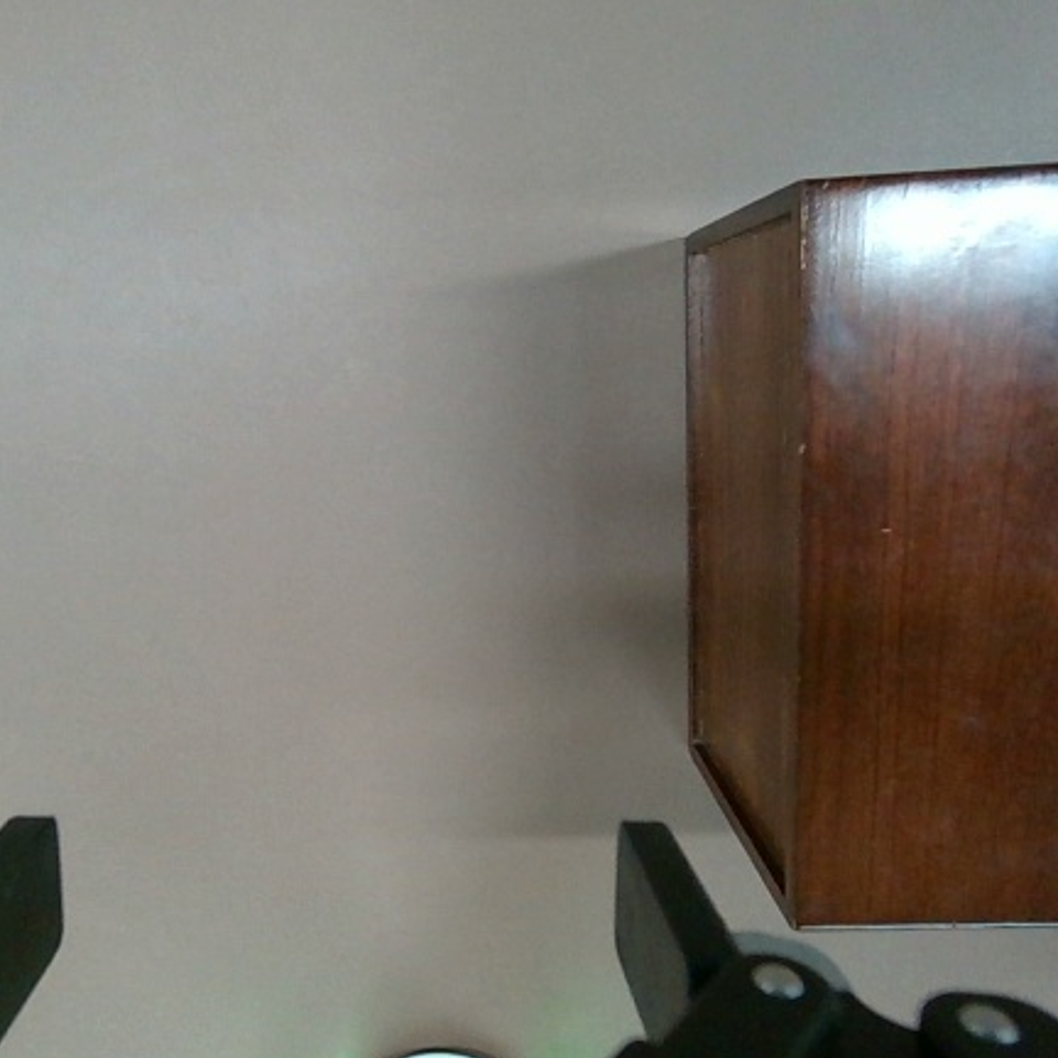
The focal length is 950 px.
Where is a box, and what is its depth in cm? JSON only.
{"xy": [975, 525], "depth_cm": 41.2}
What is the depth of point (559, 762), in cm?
66.5
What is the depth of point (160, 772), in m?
0.69
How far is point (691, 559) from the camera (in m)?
0.62
